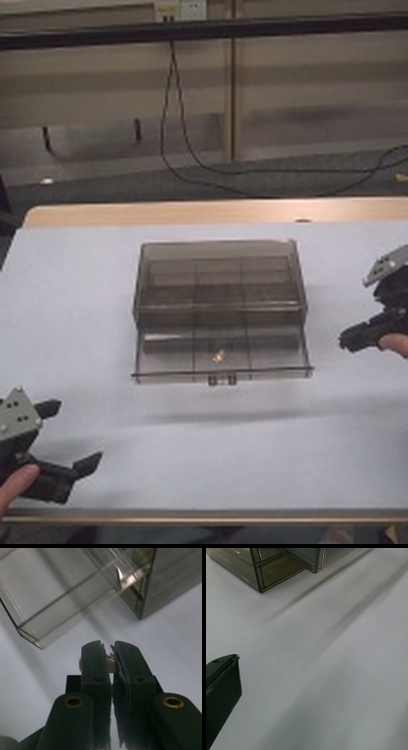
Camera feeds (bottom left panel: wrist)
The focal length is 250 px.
- Estimate the camera's range to the open drawer at (32, 582). Answer in mm. A rough figure will do.
- It's about 245 mm away.
- Say how much deeper the surface at (31, 701) sits than the surface at (61, 705). Answer in mm. A rough figure will do.
- Estimated 143 mm.
- The surface at (186, 658) is how far from the camera, in mm? A rough figure will do.
- I'd say 212 mm.
- I'm wondering how far the surface at (33, 721) is from the surface at (31, 701). Answer in mm. A rough figure will do.
- They're about 17 mm apart.
- Which is closer: the surface at (150, 718), the surface at (1, 721)?
- The surface at (150, 718), by the look of it.
- Find the depth of the surface at (33, 721). Answer in mm. A rough figure will do.
- The surface at (33, 721) sits about 207 mm away.
